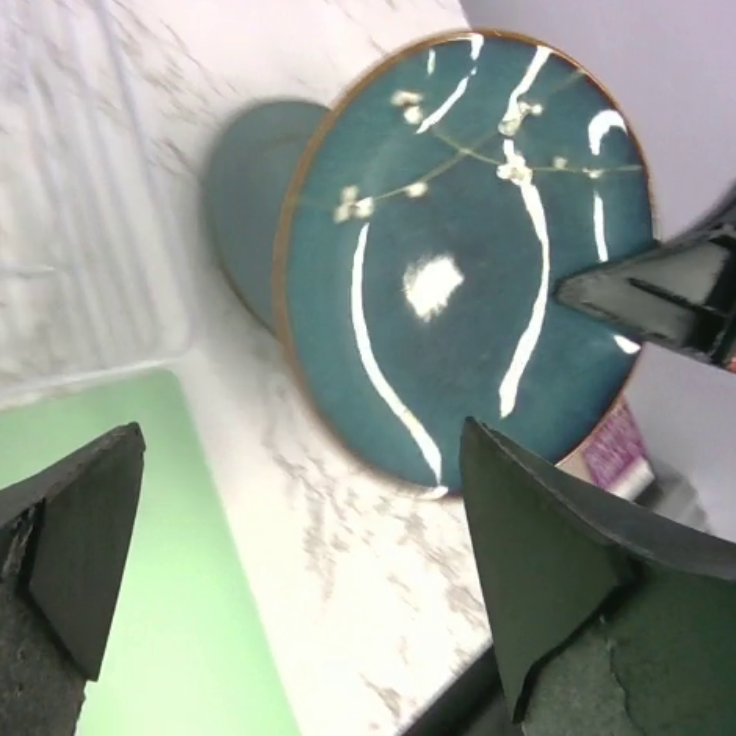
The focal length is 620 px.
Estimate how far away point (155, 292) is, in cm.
39.7
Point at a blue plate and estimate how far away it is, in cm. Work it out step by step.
Position in the image: (473, 176)
Edges: (431, 486), (491, 32)
Apparent span = √((491 − 431)² + (486 − 32)²) = 458 px
Physical span ≈ 20.4 cm
Distance from the camera = focal length × physical span / apparent span = 620 × 20.4 / 458 = 27.6 cm
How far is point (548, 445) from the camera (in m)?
0.321
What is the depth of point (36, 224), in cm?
36.3
